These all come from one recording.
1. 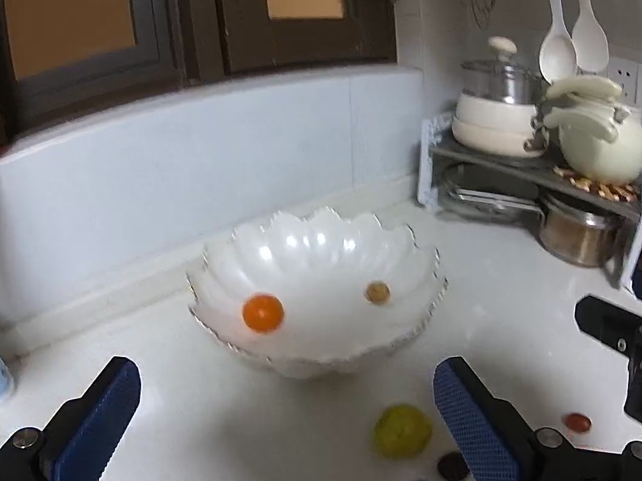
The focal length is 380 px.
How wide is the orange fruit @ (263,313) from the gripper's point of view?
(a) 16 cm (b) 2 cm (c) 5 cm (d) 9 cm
c
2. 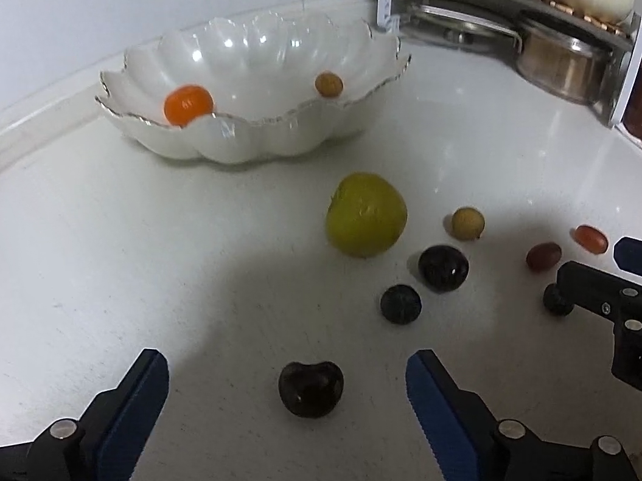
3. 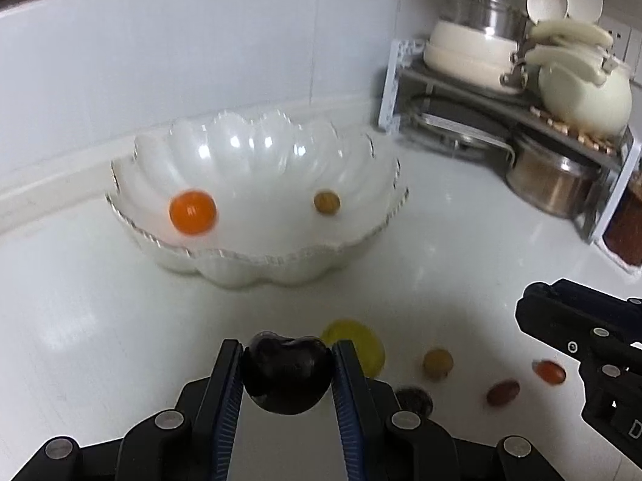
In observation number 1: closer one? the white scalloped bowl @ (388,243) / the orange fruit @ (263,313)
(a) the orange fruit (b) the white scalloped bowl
a
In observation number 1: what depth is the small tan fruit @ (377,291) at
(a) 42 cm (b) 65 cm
a
